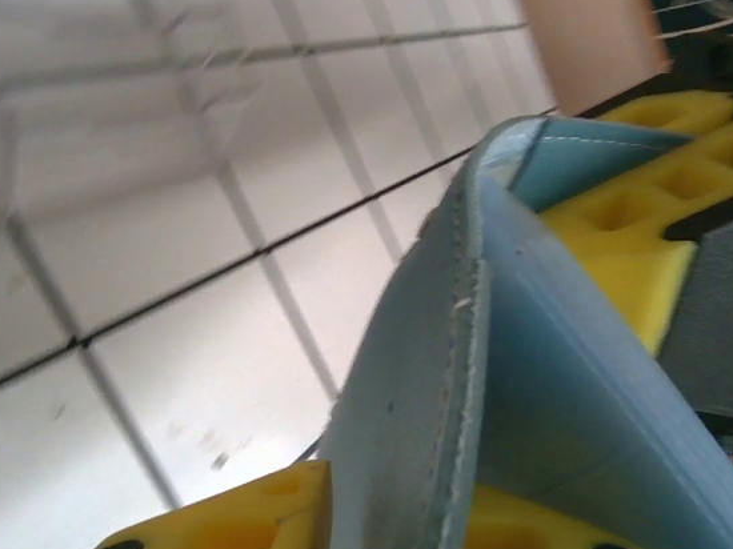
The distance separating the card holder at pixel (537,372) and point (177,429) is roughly 18.3 cm.
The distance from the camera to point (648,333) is 9.2 cm.
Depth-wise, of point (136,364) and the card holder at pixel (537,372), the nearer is the card holder at pixel (537,372).
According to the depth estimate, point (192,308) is 23.5 cm from the camera.
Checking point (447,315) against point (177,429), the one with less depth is point (447,315).
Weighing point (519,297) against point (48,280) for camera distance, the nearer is point (519,297).
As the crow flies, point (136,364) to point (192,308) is 3.5 cm.
